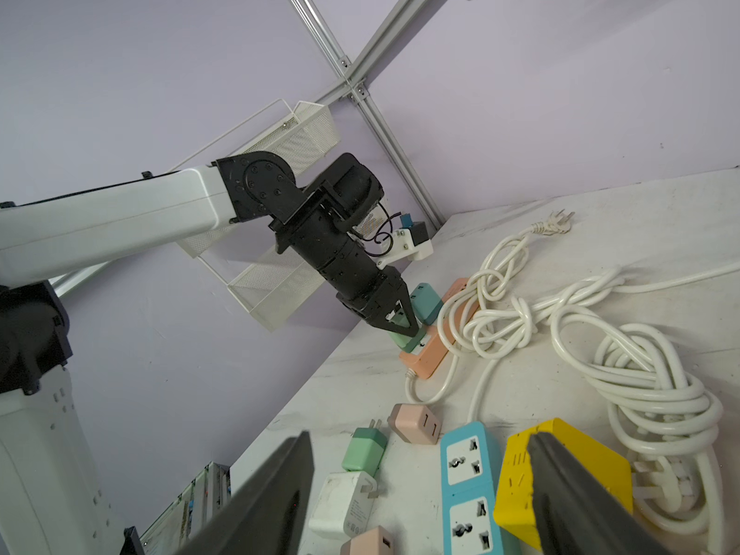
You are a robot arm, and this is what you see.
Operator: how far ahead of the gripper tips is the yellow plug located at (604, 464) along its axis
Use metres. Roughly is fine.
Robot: About 0.07 m
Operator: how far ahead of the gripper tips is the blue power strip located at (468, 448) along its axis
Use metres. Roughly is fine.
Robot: About 0.13 m
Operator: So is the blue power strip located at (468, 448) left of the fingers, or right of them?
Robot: Right
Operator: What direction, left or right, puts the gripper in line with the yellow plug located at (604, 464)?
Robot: Right
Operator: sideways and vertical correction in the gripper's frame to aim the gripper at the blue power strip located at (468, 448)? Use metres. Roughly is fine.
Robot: Right 0.05 m, down 0.18 m
